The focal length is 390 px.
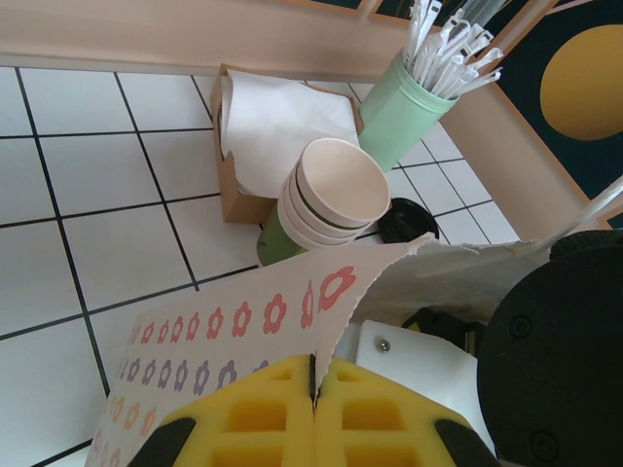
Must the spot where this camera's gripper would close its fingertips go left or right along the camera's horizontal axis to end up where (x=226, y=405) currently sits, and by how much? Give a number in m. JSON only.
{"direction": "left", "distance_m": 0.016}

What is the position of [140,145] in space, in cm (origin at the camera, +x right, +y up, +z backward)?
(-19.5, 10.4, -44.3)

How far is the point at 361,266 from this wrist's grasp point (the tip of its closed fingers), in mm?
30

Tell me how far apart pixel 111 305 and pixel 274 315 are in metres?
0.285

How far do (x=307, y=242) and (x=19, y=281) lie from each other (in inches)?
9.68

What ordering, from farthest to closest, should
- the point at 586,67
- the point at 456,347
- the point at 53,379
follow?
the point at 586,67
the point at 53,379
the point at 456,347

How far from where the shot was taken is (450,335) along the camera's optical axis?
175mm

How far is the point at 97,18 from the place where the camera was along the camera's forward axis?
453 mm

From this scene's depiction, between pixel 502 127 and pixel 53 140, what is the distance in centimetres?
74.9

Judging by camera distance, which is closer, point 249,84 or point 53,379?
point 53,379

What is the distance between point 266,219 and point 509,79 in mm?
586

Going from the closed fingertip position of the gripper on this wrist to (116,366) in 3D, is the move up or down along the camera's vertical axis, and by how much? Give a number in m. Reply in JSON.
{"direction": "down", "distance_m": 0.077}

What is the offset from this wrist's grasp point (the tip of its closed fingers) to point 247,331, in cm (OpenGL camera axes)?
(-2.2, 0.3, -3.3)

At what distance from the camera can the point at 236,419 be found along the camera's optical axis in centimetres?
6.9

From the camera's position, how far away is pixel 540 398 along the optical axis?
0.271ft

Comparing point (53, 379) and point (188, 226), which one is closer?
point (53, 379)

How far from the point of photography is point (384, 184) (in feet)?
1.151

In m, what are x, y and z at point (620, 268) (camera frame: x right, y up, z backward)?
(0.064, -0.007, -0.078)

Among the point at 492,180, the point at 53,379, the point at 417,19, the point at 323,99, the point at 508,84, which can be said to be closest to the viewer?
the point at 53,379

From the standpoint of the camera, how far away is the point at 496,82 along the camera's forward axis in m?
0.748

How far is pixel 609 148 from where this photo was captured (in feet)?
2.073

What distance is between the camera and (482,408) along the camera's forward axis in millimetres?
94

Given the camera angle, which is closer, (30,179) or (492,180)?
(30,179)

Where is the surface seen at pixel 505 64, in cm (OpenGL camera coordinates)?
(37.5, 32.7, -73.0)

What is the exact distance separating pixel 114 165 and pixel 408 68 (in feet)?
1.222

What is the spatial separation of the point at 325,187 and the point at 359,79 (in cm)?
49.2

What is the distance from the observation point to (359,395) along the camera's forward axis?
72 mm
